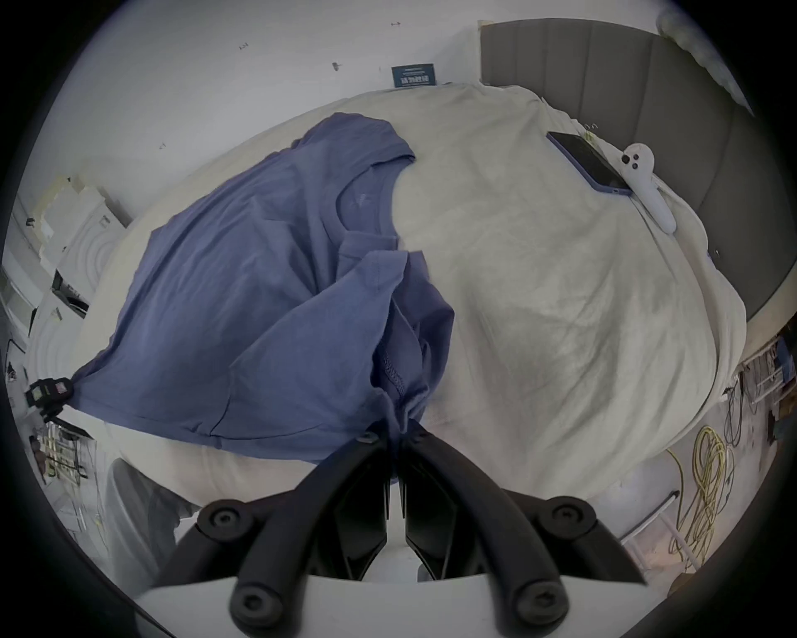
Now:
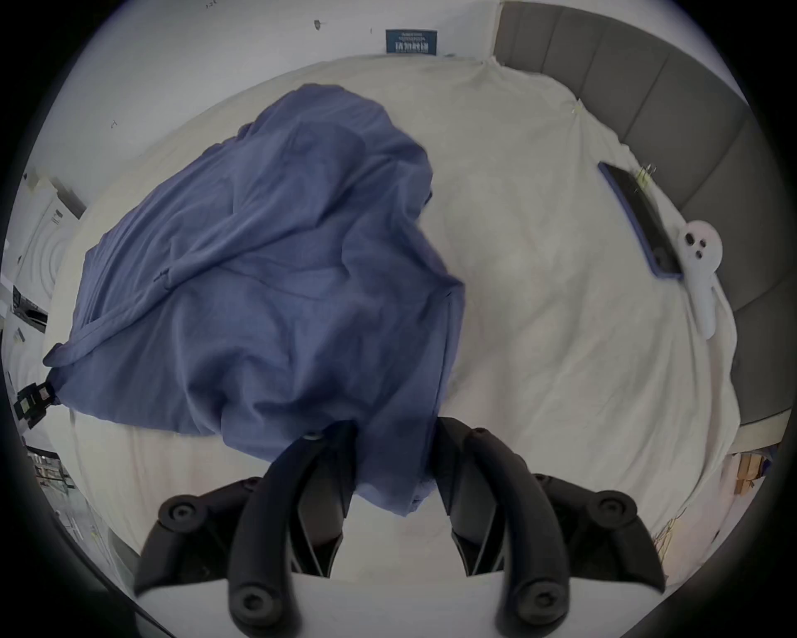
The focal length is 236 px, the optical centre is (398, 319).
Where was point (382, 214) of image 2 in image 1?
[378, 171]
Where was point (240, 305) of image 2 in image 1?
[294, 218]
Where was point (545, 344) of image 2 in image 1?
[475, 212]
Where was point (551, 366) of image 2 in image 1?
[480, 221]
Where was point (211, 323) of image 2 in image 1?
[273, 230]
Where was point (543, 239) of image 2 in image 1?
[479, 172]
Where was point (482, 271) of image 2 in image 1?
[434, 187]
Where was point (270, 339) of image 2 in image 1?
[311, 227]
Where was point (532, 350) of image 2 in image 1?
[464, 215]
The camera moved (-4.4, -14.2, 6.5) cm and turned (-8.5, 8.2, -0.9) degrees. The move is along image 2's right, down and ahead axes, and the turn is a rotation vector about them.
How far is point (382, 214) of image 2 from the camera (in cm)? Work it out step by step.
Same point in image 1: (378, 171)
Lens distortion: too large to triangulate
Estimated depth ≈ 14.7 cm
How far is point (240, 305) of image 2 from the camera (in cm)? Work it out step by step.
Same point in image 1: (294, 218)
Lens distortion: too large to triangulate
Estimated depth ≈ 13.5 cm
